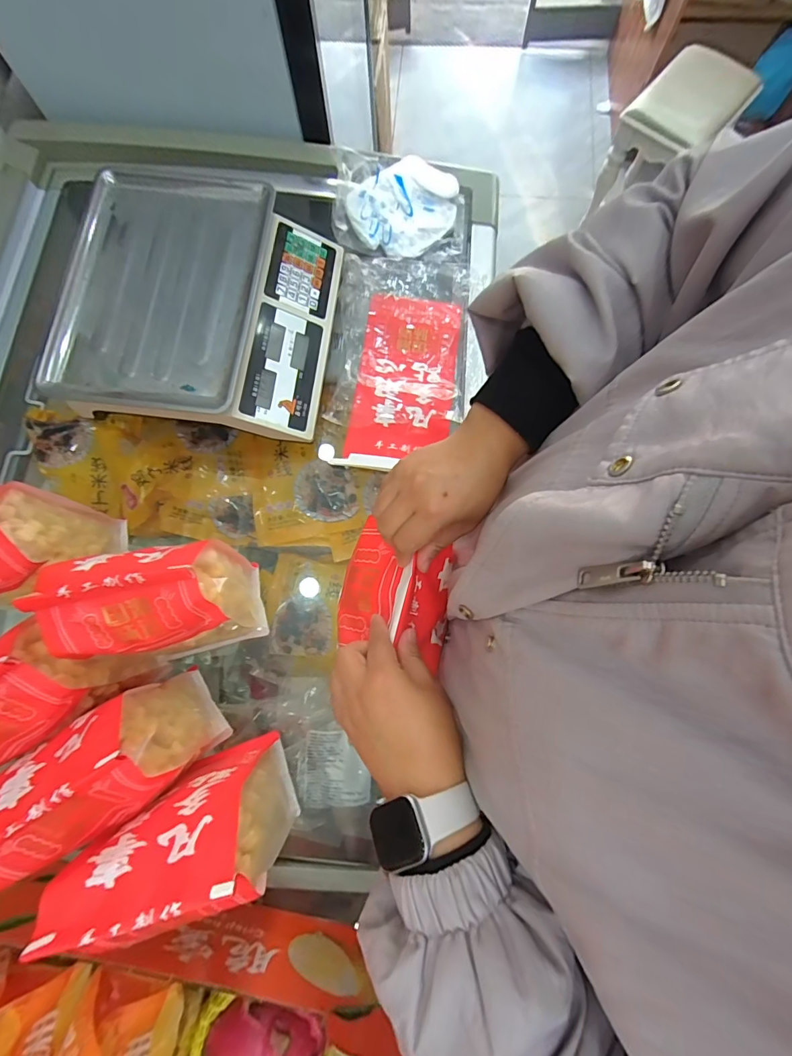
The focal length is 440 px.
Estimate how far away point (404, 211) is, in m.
0.665
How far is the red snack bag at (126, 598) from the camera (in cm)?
46.0
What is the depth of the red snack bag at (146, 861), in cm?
41.2
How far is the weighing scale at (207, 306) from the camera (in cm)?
59.4
